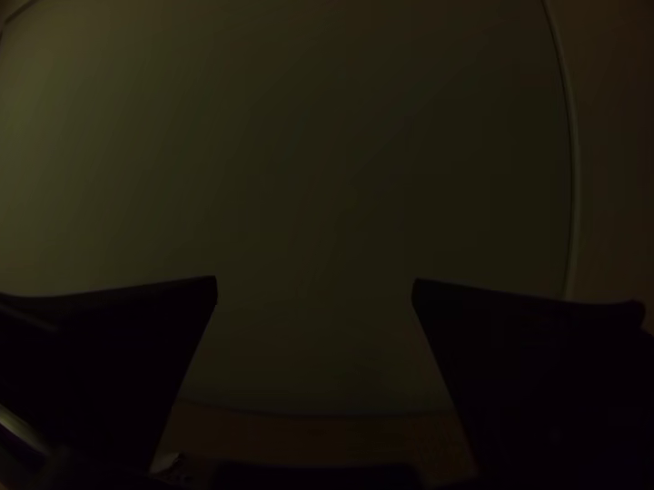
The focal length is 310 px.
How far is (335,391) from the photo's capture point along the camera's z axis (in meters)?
0.604

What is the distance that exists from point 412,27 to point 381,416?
31.88 inches

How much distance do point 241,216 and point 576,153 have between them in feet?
2.384

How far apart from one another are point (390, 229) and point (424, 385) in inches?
13.80

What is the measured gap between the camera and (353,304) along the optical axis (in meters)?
0.571

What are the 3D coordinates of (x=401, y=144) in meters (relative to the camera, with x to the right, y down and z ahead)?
(0.132, -0.174, 0.520)

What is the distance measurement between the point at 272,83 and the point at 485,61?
0.428m

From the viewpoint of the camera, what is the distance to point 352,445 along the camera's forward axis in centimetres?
49.9

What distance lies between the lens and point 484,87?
1.629ft

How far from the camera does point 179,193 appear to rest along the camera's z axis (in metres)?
0.542

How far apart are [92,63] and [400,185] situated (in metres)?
0.759

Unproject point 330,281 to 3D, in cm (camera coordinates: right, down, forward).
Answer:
(0.6, 6.7, 56.5)

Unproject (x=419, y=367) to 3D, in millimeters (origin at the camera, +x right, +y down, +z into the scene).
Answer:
(189, 256, 593)

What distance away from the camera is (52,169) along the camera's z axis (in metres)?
0.537

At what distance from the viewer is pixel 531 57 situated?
0.479 metres

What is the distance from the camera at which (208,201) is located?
544 millimetres

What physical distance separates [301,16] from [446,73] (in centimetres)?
30.2

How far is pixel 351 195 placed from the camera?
53.7 centimetres
